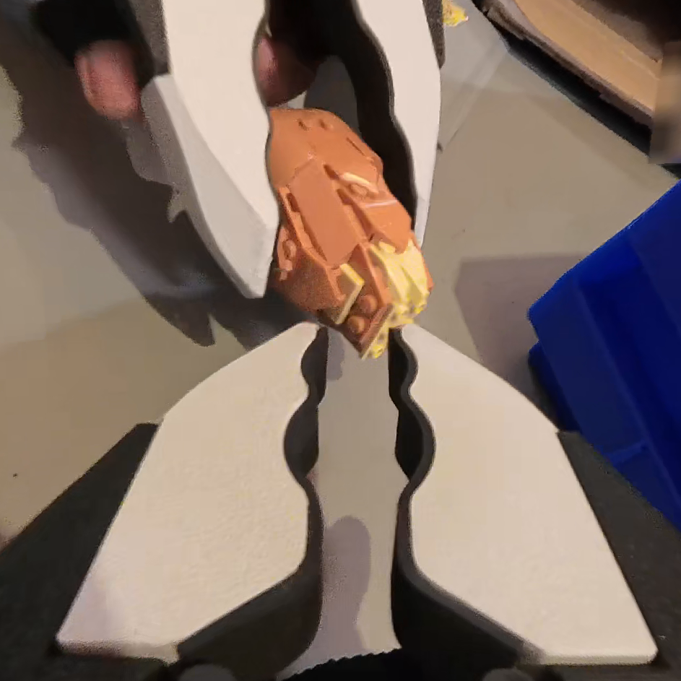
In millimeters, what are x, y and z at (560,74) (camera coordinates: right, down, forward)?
(141, -167, 371)

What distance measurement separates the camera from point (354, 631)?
168 mm

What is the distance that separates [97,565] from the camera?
0.234ft

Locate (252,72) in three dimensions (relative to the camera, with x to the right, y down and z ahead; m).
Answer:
(-0.020, -0.064, 0.145)

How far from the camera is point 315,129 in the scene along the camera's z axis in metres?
0.169

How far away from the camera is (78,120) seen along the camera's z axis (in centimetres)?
21.8

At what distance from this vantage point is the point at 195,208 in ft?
0.484

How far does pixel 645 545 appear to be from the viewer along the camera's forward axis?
7.4 cm

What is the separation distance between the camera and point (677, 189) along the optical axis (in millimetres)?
164

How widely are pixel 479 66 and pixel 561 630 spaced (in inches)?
13.32

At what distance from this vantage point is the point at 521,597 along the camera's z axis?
0.220 feet

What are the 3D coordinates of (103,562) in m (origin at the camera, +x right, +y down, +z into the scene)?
(-0.029, 0.028, 0.072)

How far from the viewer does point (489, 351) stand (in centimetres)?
24.1
